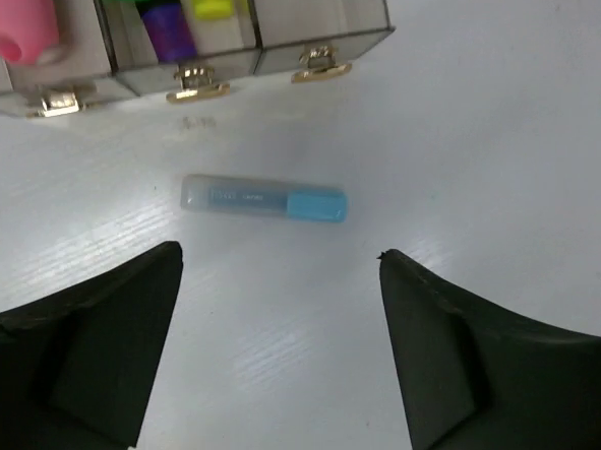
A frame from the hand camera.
Question: Sideways distance, fingertips to the light blue pen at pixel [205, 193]? Round it. Say it as you would aloud.
Answer: six centimetres to the left

Question: Advance the TCP 20 centimetres along its approach direction: would it remain short of the light blue pen?
Answer: nope

